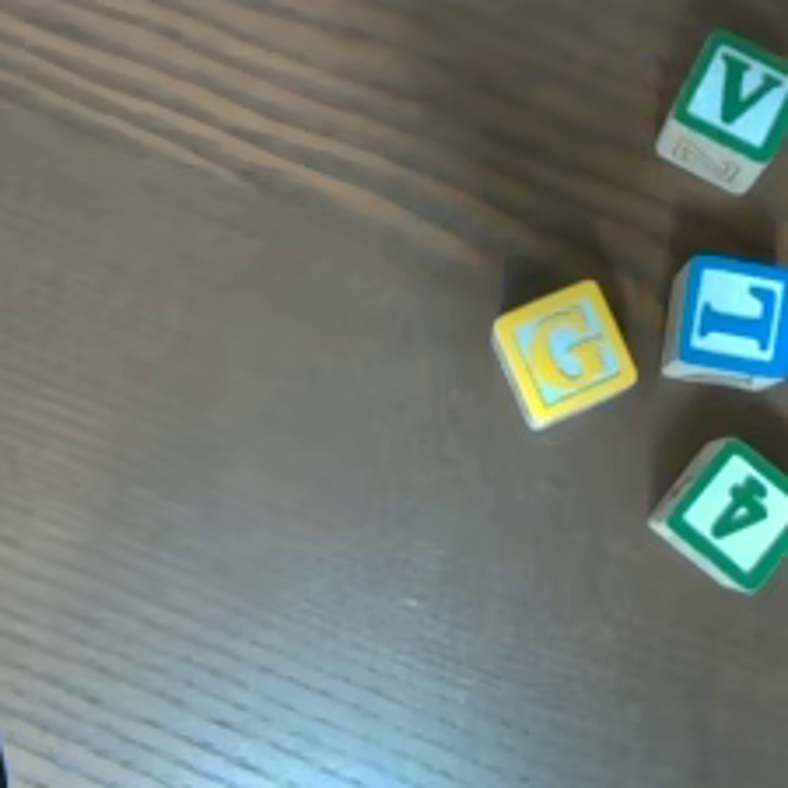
Query: If the block seen at <733, 516> were nudged slightly to the right in the image, would the gap between it and the cube seen at <565, 351> in the photo shrink?
Result: No
Query: Were the block seen at <733, 516> and the cube seen at <565, 351> swapped, would the camera then see the block seen at <733, 516> to the right or left of the cube seen at <565, 351>?
Result: Left
